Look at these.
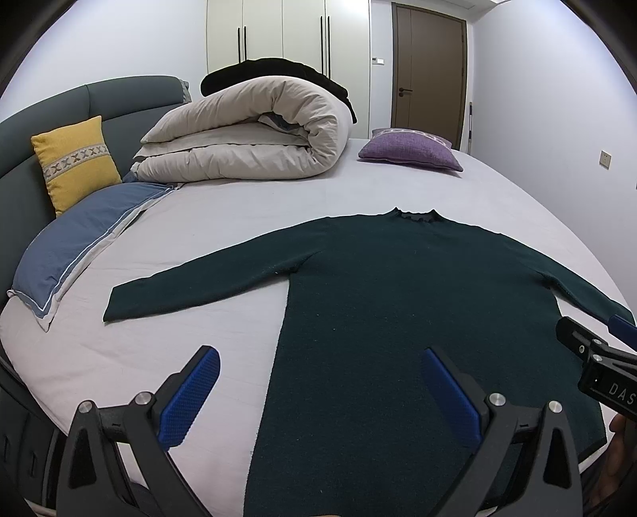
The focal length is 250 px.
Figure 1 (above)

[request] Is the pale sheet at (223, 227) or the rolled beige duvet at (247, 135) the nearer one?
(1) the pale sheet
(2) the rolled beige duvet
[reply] 1
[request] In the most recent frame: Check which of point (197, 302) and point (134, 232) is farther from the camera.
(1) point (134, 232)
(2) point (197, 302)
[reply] 1
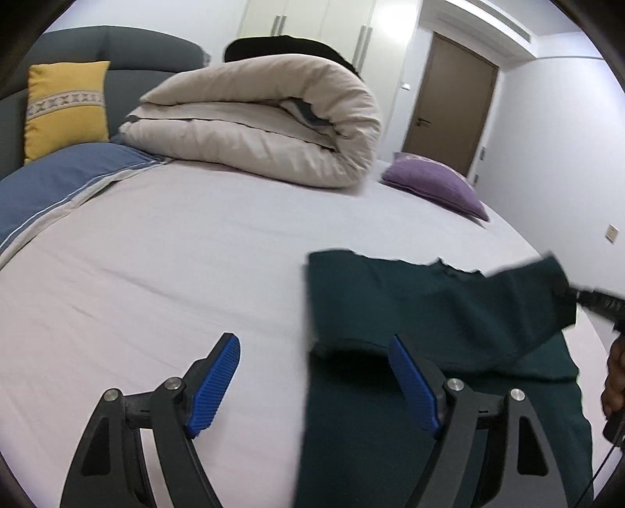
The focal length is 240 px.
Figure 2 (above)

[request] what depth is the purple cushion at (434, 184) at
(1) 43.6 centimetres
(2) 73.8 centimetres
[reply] 2
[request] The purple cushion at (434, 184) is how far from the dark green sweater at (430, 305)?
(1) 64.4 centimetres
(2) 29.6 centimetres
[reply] 1
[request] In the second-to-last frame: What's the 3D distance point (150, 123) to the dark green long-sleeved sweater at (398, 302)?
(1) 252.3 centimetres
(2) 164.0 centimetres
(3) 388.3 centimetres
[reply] 2
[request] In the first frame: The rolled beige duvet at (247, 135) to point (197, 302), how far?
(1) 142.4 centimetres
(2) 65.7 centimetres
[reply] 2
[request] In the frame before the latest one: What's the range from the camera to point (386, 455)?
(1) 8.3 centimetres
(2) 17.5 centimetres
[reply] 2
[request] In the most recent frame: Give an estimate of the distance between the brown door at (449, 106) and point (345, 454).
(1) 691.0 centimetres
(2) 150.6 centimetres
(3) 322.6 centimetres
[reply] 3
